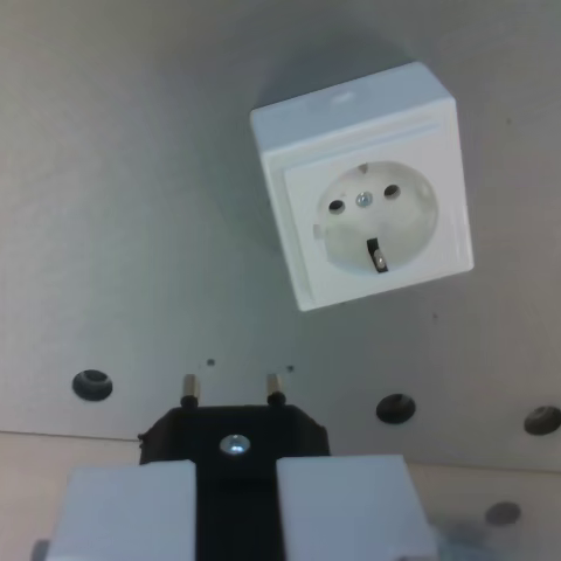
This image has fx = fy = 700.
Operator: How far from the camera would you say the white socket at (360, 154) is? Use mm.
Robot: Approx. 220 millimeters.
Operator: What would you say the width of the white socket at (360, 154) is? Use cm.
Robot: Approx. 6.0 centimeters.
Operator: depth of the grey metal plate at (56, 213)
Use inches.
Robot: Approx. 11.1 inches.
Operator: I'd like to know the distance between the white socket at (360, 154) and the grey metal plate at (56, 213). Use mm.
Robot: Approx. 125 millimeters.
